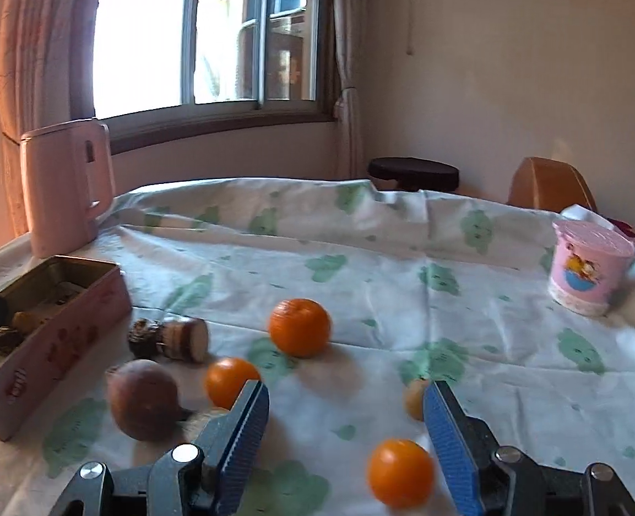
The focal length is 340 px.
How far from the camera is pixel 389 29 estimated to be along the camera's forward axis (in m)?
2.127

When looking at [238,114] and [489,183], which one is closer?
[238,114]

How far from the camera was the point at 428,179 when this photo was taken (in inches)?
76.16

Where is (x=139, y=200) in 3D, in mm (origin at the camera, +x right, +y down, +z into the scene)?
(-308, -106, 523)

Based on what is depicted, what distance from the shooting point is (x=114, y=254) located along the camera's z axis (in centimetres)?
42.8

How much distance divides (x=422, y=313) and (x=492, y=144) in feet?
7.496

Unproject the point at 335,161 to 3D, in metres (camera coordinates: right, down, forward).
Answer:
(0.123, -0.721, 2.454)

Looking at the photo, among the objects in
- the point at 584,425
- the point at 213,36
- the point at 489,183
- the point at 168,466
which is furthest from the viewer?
the point at 489,183

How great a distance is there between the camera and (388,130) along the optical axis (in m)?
2.433

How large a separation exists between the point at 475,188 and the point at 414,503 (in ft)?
8.109

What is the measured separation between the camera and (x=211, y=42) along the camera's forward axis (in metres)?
1.441

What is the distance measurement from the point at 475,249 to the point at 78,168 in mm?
604

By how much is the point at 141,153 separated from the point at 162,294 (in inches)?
46.79

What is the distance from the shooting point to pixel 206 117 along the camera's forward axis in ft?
5.008

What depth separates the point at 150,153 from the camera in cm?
128.1

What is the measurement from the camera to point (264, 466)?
158mm

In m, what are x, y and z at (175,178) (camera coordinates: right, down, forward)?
(-0.646, -0.376, 1.426)

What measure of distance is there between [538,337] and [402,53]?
2.547 m

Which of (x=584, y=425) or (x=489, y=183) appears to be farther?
(x=489, y=183)

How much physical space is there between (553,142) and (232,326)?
243.0 centimetres

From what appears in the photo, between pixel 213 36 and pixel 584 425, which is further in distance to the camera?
pixel 213 36

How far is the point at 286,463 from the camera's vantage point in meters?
0.160

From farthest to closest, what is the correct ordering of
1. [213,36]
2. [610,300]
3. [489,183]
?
[489,183] → [213,36] → [610,300]
